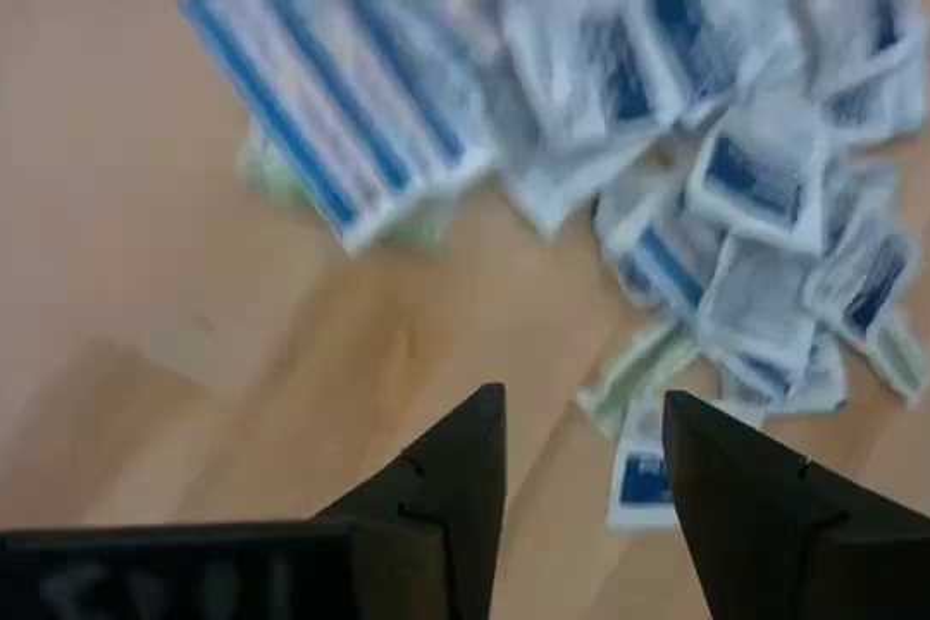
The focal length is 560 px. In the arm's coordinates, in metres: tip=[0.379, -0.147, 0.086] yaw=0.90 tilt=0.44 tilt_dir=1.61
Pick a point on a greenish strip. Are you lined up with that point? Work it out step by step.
Greenish strip: pixel (639, 365)
Where the gripper would land: (495, 360)
Offset right in the image ≈ 0.049 m
Offset up in the image ≈ -0.003 m
Image right, in the arm's axes = (cos(yaw), sin(yaw)) = (cos(0.90), sin(0.90)) = (0.622, 0.783)
Image up, in the arm's axes = (-sin(yaw), cos(yaw)) = (-0.783, 0.622)
Move = offset right × image right + offset up × image up = 0.049 × (0.622, 0.783) + (-0.003) × (-0.783, 0.622) = (0.033, 0.037) m
Goal = tip + move = (0.379, -0.147) + (0.033, 0.037) = (0.412, -0.110) m
Distance to move = √(0.033² + 0.037²) = 0.050 m
Lined up (within 0.02 m)? 0.050 ≥ 0.02, so no
